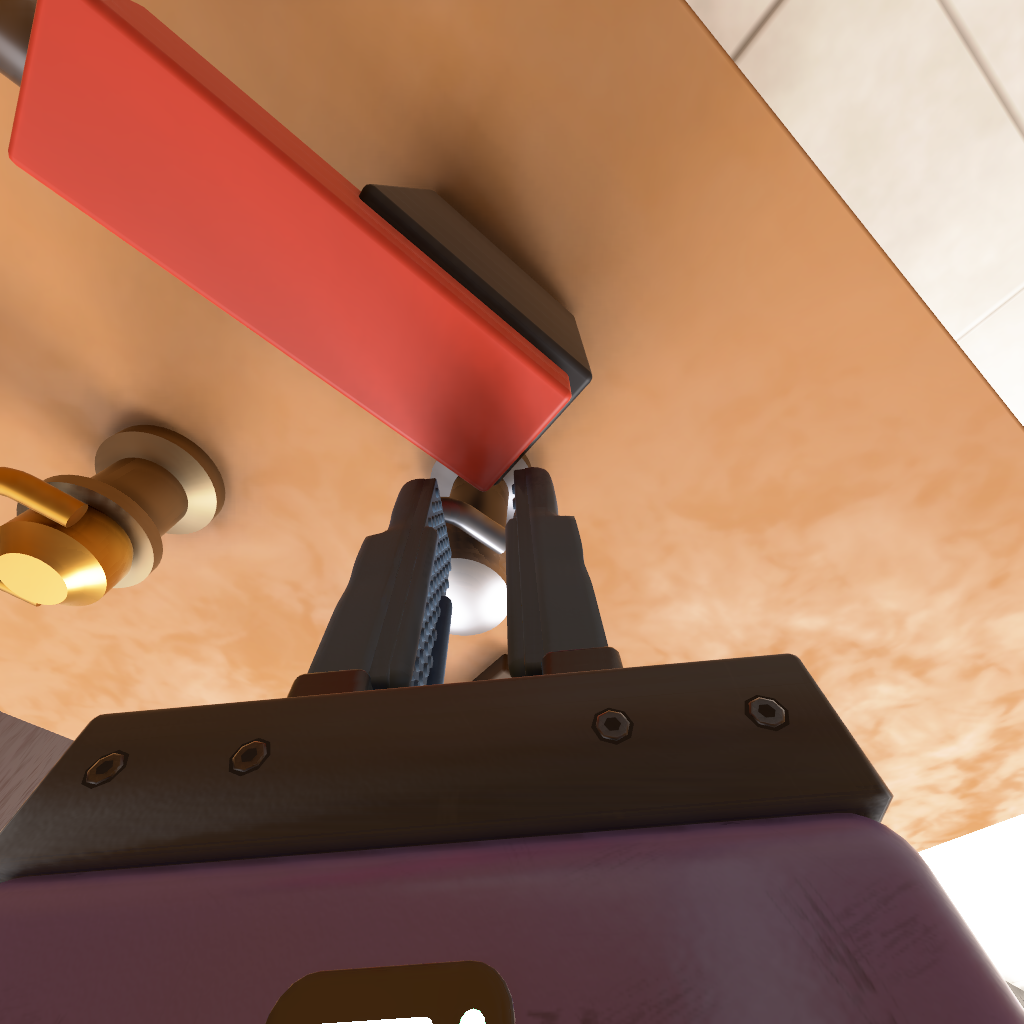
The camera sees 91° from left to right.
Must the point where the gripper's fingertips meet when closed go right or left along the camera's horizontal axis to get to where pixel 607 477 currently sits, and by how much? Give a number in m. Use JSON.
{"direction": "right", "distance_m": 0.054}

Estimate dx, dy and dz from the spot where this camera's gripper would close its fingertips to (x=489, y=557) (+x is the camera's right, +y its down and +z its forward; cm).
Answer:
(0.2, 1.4, 1.1)

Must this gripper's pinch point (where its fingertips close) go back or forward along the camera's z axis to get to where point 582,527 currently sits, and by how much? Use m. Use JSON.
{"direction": "forward", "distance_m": 0.099}

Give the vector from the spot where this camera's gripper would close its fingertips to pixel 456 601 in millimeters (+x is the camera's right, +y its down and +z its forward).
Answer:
(-9, 29, 11)

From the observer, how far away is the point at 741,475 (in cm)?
23.3

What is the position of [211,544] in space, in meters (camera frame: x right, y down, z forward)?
(-0.160, 0.017, 0.268)

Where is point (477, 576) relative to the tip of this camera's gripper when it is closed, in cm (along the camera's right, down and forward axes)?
(-0.2, 2.0, 0.7)

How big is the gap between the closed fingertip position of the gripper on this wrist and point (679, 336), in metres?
0.115

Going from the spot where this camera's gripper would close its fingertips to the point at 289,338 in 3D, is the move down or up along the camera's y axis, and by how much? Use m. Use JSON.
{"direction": "up", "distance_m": 0.040}

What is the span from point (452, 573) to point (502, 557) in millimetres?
20

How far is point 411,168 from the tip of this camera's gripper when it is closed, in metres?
0.126

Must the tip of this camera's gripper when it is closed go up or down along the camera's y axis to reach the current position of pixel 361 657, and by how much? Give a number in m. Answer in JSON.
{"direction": "down", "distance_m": 0.024}

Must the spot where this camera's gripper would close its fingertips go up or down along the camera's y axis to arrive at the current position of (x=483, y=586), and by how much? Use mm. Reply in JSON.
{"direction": "down", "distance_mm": 23}

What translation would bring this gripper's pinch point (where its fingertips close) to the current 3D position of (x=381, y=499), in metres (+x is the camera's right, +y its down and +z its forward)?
(-0.055, -0.007, 0.095)

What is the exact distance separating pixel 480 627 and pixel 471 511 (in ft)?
0.142

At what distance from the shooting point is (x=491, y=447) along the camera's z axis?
12.7cm

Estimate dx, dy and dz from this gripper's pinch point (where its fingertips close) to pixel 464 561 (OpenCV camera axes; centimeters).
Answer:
(-0.6, 1.5, 0.6)

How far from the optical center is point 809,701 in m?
0.059

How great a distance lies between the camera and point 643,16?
0.503 feet

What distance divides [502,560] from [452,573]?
1.9cm
